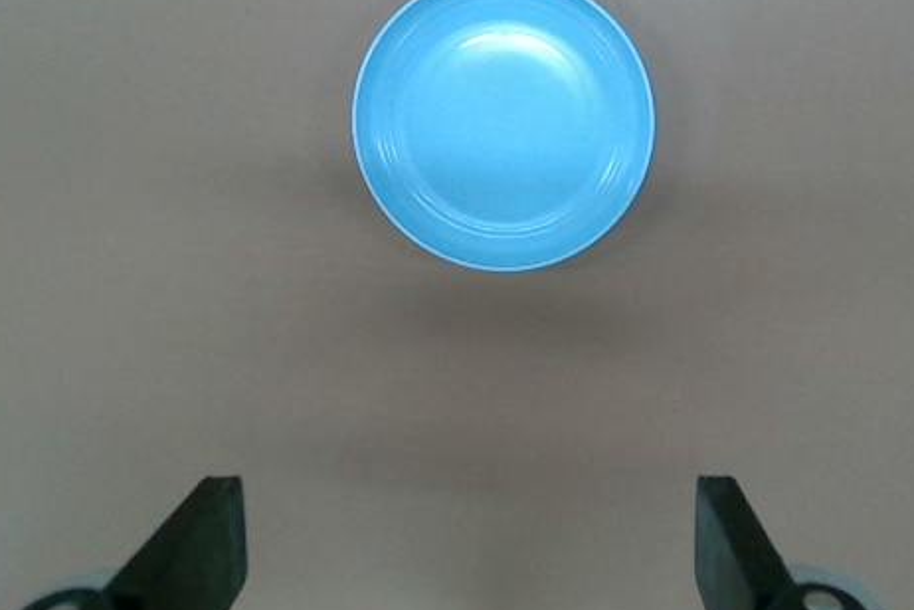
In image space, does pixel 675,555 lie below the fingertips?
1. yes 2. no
1
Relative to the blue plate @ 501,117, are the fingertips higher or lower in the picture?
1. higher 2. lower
2
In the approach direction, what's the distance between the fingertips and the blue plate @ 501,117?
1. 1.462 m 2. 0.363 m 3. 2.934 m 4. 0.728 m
2
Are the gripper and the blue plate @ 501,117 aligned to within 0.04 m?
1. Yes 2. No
2
